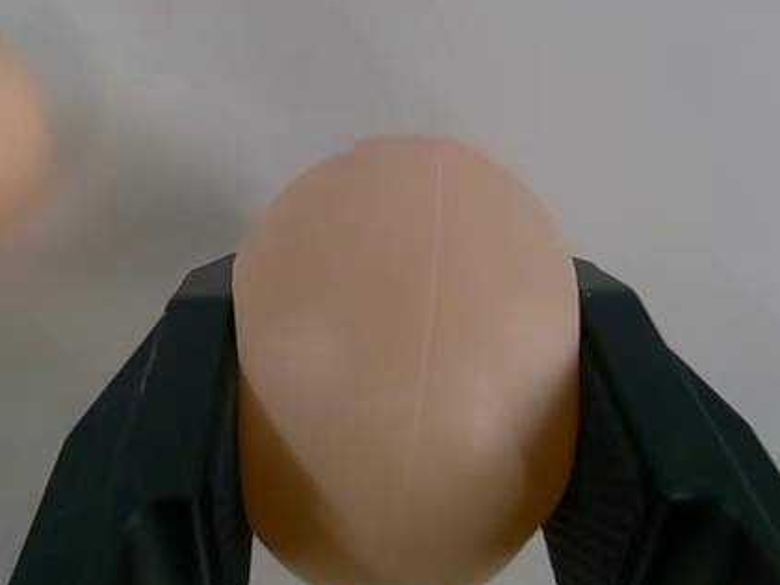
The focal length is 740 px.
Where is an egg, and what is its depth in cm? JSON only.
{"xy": [405, 283], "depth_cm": 6.7}
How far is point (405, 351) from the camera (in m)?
0.06
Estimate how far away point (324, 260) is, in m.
0.07
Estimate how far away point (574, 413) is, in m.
0.07
